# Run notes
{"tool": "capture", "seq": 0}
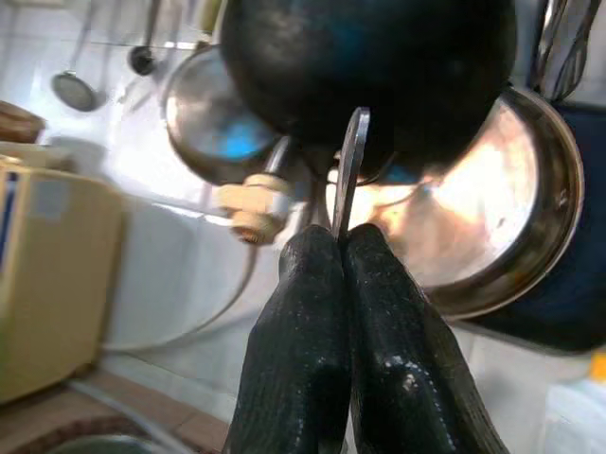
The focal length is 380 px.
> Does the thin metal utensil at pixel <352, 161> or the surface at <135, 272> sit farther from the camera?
The surface at <135, 272>
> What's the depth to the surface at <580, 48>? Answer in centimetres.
40.1 cm
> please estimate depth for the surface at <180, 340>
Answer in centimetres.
54.9 cm
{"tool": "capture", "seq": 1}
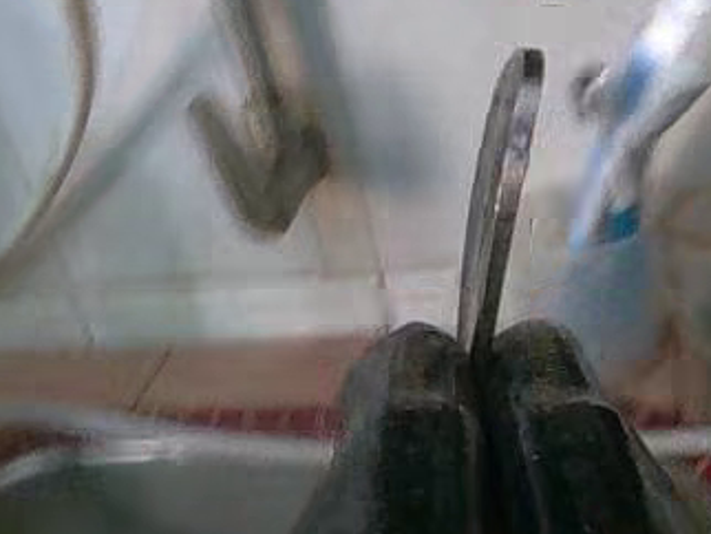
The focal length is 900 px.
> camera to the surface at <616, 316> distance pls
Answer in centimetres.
38.4 cm
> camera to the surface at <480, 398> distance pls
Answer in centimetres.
8.3 cm
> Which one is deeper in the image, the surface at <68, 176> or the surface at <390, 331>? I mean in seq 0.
The surface at <68, 176>
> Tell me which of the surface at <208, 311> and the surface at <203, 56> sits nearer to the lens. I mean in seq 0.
The surface at <203, 56>
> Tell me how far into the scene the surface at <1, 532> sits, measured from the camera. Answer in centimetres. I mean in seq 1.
47.0 cm
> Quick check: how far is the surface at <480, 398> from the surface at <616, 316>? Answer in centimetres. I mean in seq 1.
31.8 cm
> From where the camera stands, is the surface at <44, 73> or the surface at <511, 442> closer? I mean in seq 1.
The surface at <511, 442>
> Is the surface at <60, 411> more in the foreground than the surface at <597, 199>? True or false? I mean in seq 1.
False
